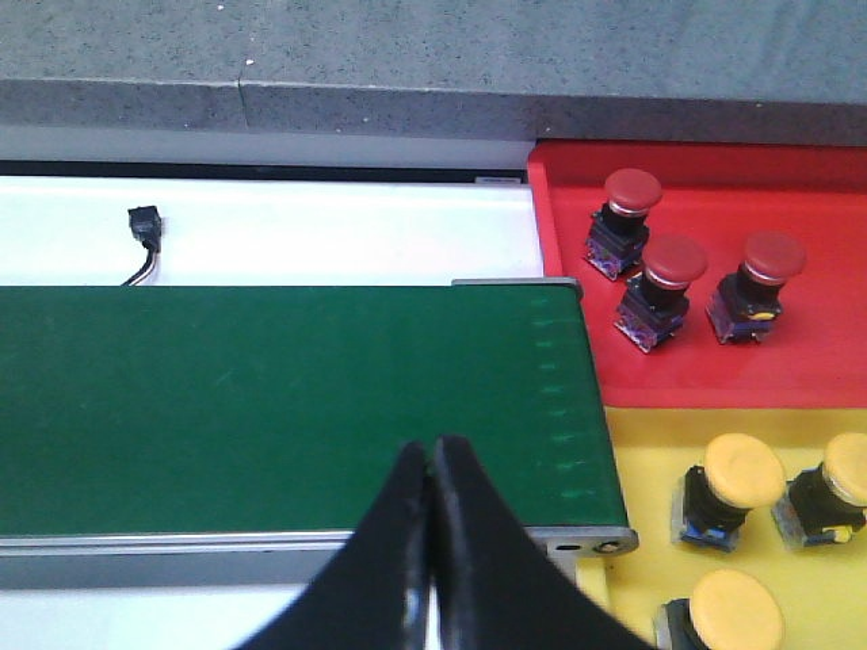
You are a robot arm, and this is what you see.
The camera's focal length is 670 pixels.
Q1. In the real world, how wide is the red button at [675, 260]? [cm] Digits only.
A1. 3.6

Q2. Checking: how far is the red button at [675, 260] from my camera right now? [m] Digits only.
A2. 0.403

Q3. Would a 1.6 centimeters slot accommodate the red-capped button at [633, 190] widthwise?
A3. no

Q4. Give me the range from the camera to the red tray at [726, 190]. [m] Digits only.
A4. 0.554

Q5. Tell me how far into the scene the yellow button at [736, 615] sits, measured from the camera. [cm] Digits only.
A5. 27.6

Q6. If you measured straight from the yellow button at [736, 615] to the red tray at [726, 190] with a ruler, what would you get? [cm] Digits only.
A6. 37.6

